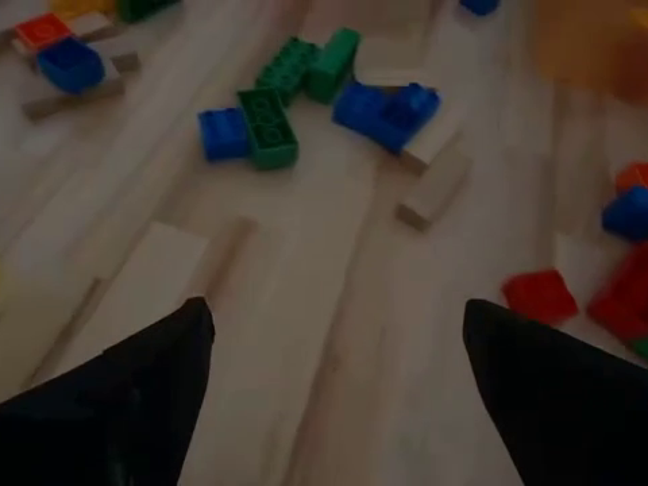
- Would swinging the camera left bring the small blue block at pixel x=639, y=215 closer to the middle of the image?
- no
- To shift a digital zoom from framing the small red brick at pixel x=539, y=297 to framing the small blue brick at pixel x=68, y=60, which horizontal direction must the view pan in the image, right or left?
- left
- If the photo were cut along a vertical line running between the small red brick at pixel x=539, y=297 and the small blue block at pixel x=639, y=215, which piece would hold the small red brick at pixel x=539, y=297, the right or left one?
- left
